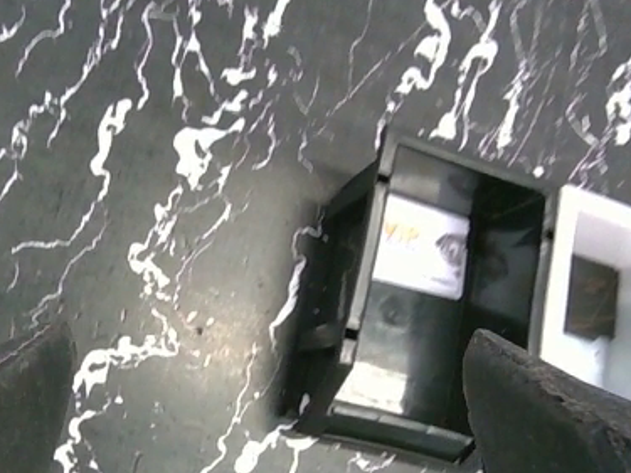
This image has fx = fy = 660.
the spot at (160, 381) camera distance: 15.1 inches
the spot at (583, 106) / the spot at (27, 438) distance: 20.1 inches
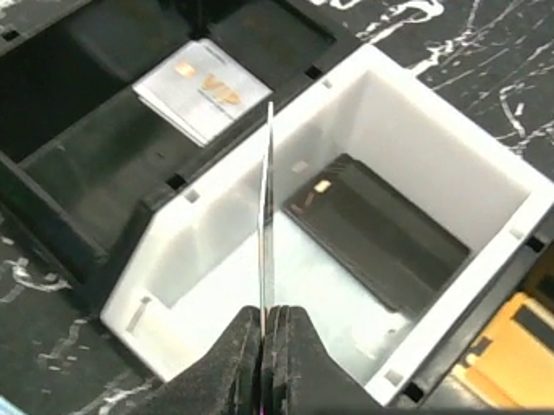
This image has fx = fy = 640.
the spot at (226, 247) camera distance: 13.0 inches
the spot at (296, 186) / the spot at (391, 149) distance: 2.2 inches
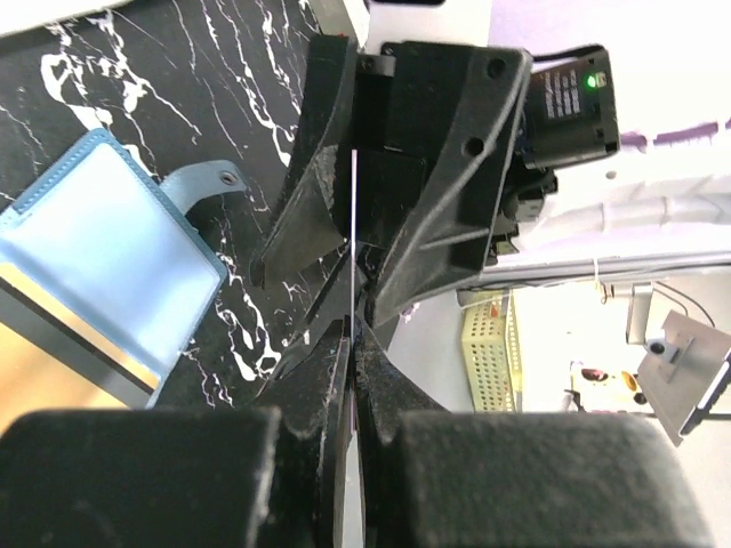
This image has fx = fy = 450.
the spot at (385, 271) camera distance: 6.4 inches
the spot at (385, 271) / the spot at (415, 85) distance: 3.8 inches
